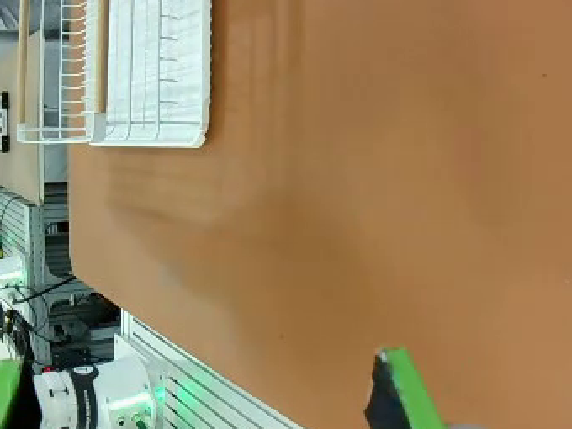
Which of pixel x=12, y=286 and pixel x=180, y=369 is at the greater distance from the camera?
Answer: pixel x=12, y=286
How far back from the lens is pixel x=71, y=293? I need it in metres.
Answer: 2.160
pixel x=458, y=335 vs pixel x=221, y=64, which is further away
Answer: pixel x=221, y=64
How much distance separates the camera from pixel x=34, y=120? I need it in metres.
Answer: 1.997
